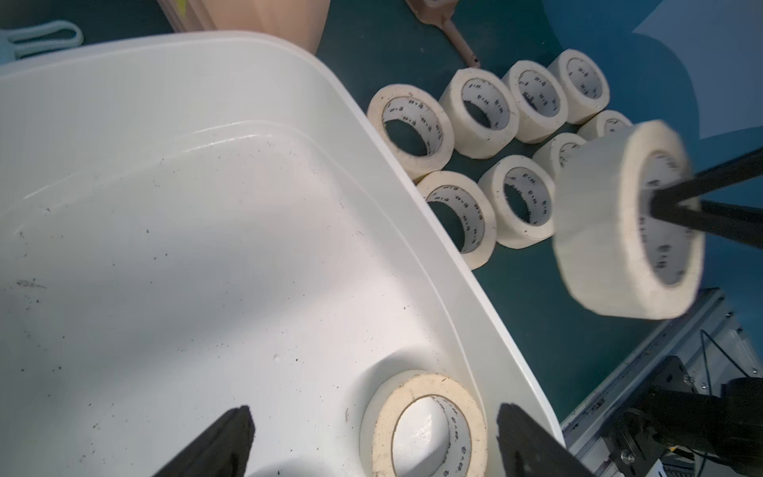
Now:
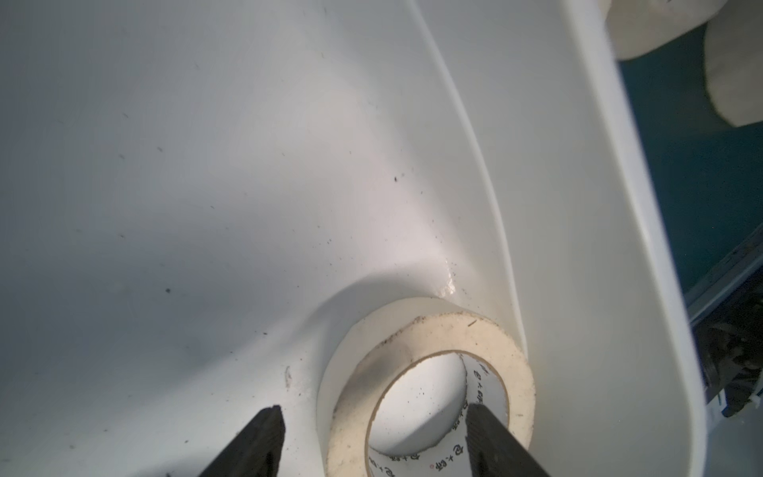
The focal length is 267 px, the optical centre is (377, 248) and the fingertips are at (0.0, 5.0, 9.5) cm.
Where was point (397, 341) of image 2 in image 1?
[406, 386]
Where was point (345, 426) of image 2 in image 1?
[381, 432]
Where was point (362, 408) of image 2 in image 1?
[389, 423]
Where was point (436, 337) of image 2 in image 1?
[425, 385]
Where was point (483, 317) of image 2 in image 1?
[449, 377]
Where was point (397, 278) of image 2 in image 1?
[405, 359]
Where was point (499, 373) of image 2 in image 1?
[462, 410]
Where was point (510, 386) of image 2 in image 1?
[469, 420]
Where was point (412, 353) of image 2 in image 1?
[413, 394]
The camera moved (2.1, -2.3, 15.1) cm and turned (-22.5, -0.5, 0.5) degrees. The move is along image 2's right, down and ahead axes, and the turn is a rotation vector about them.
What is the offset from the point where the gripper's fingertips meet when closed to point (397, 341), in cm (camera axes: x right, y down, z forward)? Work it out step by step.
In image 1: (406, 386)
Lens distortion: small, but non-square pixels can throw off triangulation
Depth: about 11.5 cm
Right of the camera: about 0.8 cm
Down from the camera: about 3.7 cm
From the fingertips = (right, down, depth) - fingertips = (0.8, 3.7, 11.5) - (0.0, 5.0, 9.5) = (0.8, -1.3, 2.0) cm
Between the fingers? no
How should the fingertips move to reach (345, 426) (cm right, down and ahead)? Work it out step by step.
In image 1: (381, 432)
Lens distortion: small
Corrected for the turn = (381, 432) rotated by (22.5, 0.5, -0.5) degrees = (383, 305)
Shift in y = 305 - 426 = -121 px
Pixels from centre = 305 - 248 = 57 px
Depth = (focal length * move down - pixels from centre * move ahead) / shift = (267 * (-2.3) - 57 * 15.1) / (-121) = (-614.1 - 860.7) / (-121) = -1474.8 / (-121) = 12.2 cm
Right of the camera: about -1.5 cm
Down from the camera: about 7.6 cm
From the fingertips = (right, down, depth) - fingertips = (-1.5, 7.6, 12.2) - (0.0, 5.0, 9.5) = (-1.5, 2.6, 2.7) cm
Between the fingers? no
